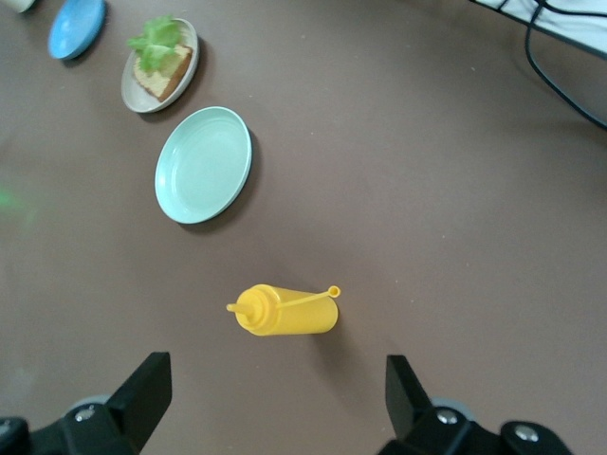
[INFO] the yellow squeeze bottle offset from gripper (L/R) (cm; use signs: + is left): 2.1
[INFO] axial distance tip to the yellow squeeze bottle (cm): 16.2
